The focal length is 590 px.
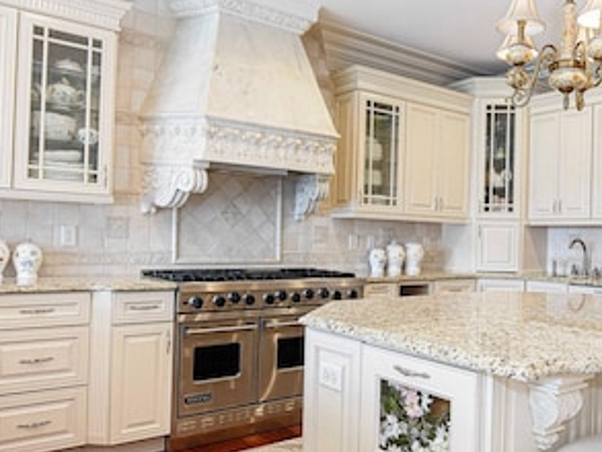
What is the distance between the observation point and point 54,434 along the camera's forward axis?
10.3 feet

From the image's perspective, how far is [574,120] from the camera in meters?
4.54

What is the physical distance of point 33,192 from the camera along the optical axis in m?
3.29

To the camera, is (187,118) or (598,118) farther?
(598,118)

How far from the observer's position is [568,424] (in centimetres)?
149

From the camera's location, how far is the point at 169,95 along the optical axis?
12.4ft

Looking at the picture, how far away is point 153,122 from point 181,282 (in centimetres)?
108

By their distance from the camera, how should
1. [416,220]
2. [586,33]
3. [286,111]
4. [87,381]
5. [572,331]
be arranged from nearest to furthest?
[572,331] < [586,33] < [87,381] < [286,111] < [416,220]

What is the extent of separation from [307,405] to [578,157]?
11.5 ft

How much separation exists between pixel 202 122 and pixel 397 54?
2.07m

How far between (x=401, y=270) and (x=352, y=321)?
3.01 m

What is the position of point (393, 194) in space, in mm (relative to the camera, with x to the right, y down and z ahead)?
(758, -245, 4604)

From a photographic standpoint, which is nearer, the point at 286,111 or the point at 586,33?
the point at 586,33

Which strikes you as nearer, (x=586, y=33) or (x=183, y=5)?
(x=586, y=33)

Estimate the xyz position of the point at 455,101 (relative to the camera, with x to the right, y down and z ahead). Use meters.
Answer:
(1.33, -1.05, 4.89)

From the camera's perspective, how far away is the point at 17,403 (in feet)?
10.0

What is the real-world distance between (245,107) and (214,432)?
1.93m

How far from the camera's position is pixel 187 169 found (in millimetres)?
3575

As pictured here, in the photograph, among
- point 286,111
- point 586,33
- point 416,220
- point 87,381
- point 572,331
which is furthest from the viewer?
point 416,220

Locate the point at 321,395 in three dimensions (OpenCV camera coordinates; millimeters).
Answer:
(81, 579, 1979)

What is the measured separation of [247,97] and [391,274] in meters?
1.85

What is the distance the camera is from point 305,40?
454 cm

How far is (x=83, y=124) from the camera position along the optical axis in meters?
3.47
